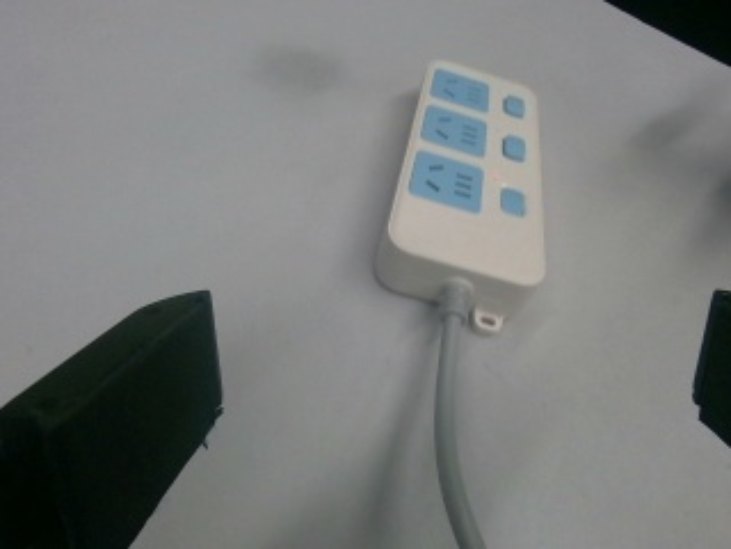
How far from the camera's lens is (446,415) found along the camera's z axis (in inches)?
6.67

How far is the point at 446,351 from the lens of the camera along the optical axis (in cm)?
19.1

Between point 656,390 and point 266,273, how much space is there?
0.18 meters

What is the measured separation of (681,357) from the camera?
0.23m

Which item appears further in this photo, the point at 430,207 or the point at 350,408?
the point at 430,207

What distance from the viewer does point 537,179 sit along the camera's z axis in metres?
0.24

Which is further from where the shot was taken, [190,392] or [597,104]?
[597,104]

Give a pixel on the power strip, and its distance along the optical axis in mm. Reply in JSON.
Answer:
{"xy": [464, 186], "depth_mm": 230}

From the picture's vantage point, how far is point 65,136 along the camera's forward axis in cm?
25.3

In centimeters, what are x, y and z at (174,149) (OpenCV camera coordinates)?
(-9.5, -6.3, 25.9)

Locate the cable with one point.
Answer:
(446,422)

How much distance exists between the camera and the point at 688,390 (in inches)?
8.47

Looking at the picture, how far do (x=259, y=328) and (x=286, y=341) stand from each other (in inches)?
0.49

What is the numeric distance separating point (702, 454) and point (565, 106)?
254 millimetres

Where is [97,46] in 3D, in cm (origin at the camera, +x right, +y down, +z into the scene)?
(-15.5, -13.2, 30.2)

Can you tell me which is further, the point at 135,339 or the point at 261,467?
the point at 261,467

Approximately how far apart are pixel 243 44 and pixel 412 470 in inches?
11.21

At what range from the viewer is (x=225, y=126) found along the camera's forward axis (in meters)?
0.28

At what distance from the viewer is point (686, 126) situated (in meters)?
0.37
